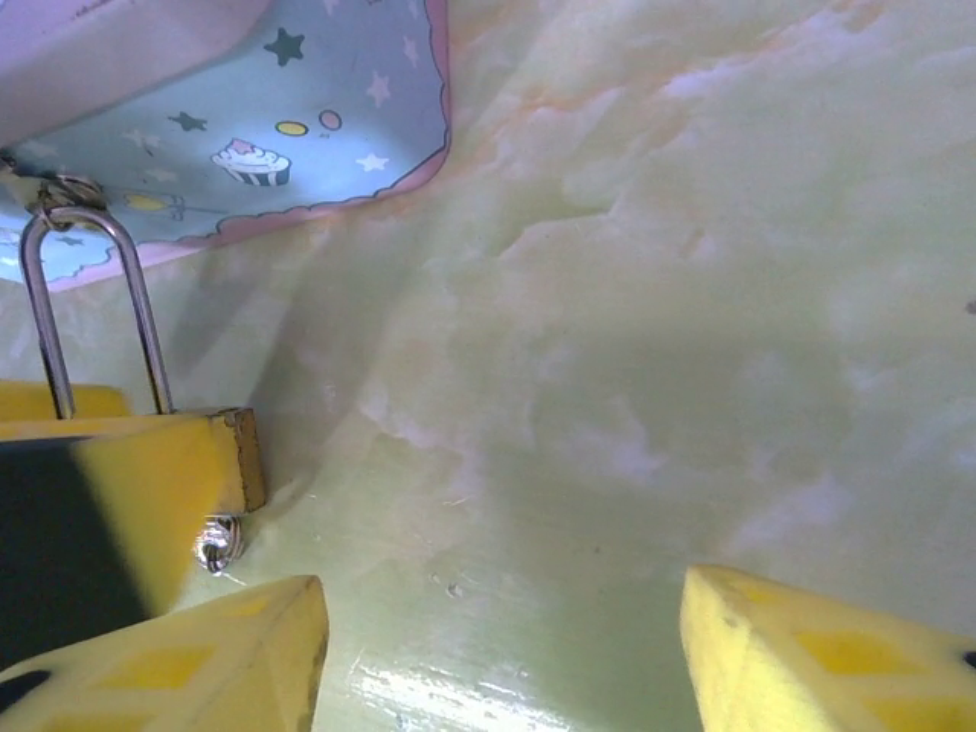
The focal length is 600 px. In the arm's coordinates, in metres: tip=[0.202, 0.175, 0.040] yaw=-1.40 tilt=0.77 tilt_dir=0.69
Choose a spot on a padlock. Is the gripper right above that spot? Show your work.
Padlock: pixel (218, 548)
Going straight down, the gripper lands at: (567, 576)
Error right in the image: about -0.095 m
Error up in the image: about 0.004 m
Image right, in the arm's axes = (cos(yaw), sin(yaw)) = (cos(-1.40), sin(-1.40)) = (0.170, -0.985)
Image up, in the arm's axes = (-sin(yaw), cos(yaw)) = (0.985, 0.170)
Move = error right * image right + error up * image up = -0.095 * (0.170, -0.985) + 0.004 * (0.985, 0.170) = (-0.012, 0.094) m
Target = tip + move = (0.202, 0.175) + (-0.012, 0.094) = (0.190, 0.269) m
Distance to move = sqrt((-0.012)^2 + 0.094^2) = 0.095 m
Lined up (within 0.02 m)? 0.095 >= 0.02, so no
